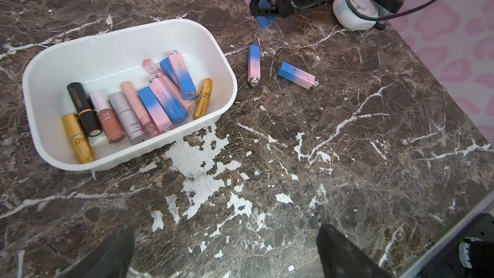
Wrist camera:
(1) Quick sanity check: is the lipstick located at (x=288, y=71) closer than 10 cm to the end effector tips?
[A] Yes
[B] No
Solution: [B]
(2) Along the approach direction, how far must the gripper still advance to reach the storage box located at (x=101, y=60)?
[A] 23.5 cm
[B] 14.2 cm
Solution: [A]
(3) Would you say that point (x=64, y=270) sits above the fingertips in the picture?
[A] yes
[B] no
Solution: [B]
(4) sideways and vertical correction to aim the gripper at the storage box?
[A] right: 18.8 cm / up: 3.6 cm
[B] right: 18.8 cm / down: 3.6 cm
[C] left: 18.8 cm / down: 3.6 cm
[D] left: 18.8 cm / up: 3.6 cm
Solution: [D]
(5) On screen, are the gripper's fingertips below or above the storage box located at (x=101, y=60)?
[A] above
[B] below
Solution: [B]
